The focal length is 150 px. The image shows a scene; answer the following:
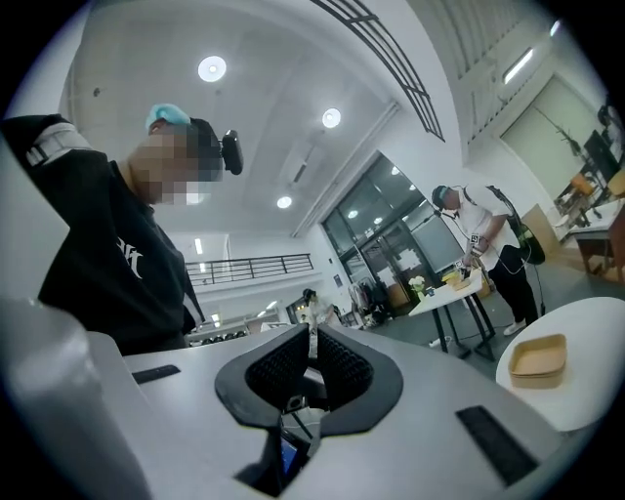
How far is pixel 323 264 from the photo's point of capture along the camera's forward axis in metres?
5.56

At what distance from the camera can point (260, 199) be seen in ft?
15.66

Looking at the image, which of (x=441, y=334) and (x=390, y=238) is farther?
(x=390, y=238)

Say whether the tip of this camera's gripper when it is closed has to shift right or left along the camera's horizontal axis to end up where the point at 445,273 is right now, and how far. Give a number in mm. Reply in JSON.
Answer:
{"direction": "right", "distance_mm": 3137}

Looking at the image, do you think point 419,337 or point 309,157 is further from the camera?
point 309,157

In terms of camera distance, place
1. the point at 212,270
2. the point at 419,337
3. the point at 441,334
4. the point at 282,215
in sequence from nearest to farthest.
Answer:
the point at 441,334 → the point at 419,337 → the point at 212,270 → the point at 282,215

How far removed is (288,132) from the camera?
128.95 inches

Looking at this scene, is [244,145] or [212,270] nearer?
[244,145]

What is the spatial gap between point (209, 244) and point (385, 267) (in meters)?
6.21

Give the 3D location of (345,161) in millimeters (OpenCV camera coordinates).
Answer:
(945, -2788, 3997)

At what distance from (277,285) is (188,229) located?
3.83 metres

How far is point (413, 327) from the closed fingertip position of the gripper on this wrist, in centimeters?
340.5

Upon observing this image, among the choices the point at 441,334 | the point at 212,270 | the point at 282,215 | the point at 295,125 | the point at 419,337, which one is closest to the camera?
the point at 441,334

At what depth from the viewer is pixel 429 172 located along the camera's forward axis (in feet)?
8.84

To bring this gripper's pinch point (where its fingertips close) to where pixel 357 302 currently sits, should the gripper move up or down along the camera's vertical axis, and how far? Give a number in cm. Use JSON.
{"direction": "down", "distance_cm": 140.1}

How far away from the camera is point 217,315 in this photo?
4.35 m

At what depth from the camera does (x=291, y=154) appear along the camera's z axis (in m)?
3.74

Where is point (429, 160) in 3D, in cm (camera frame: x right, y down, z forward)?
(272.6, -221.1, 263.2)

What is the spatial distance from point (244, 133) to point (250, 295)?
4486 millimetres

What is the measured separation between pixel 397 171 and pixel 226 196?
5.25 metres

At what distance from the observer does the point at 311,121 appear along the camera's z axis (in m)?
3.15

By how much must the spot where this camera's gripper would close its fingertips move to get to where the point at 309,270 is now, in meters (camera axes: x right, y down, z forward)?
(-0.173, 0.555, 5.460)

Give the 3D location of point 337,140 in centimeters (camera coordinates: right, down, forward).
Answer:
(69.5, -336.5, 371.8)

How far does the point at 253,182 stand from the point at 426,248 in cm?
524.5

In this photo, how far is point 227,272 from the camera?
428.2 cm

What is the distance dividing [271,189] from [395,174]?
3.85m

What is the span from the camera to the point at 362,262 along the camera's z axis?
463.4 centimetres
